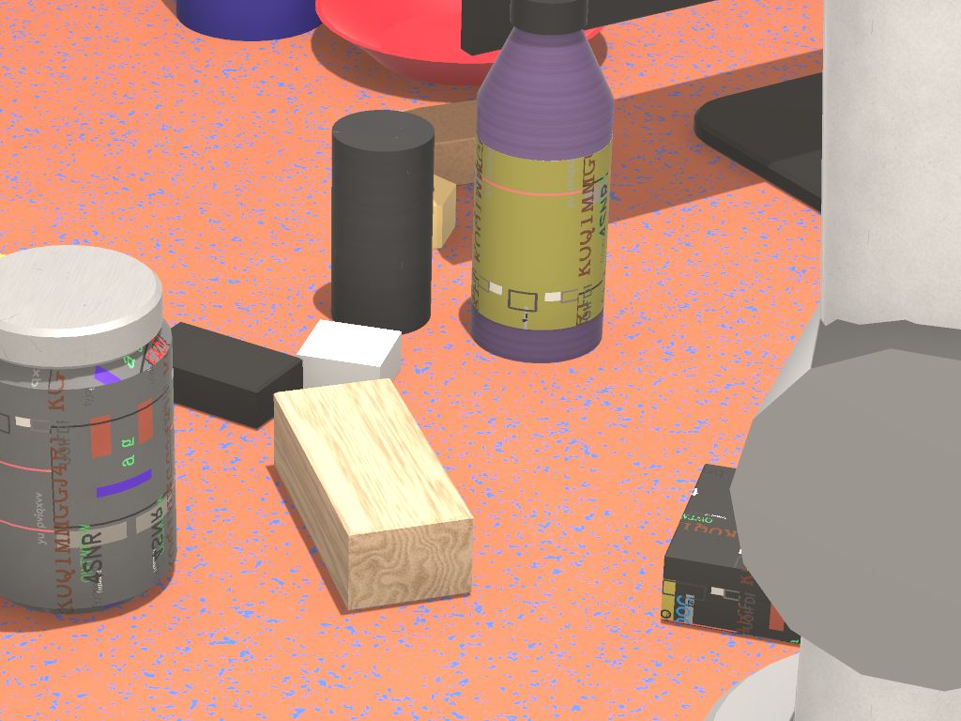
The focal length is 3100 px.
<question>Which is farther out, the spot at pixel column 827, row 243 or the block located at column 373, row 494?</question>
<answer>The block located at column 373, row 494 sits farther back.</answer>
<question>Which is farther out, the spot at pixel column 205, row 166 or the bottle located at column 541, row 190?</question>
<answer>The spot at pixel column 205, row 166 sits farther back.</answer>
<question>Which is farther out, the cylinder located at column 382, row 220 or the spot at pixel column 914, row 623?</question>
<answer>The cylinder located at column 382, row 220 sits farther back.</answer>
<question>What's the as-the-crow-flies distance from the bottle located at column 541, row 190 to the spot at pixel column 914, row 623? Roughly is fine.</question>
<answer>Roughly 384 mm.</answer>
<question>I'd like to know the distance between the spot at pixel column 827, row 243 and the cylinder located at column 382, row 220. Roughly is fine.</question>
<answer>Around 399 mm.</answer>
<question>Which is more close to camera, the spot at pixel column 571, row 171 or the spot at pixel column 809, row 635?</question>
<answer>The spot at pixel column 809, row 635 is the nearer one.</answer>
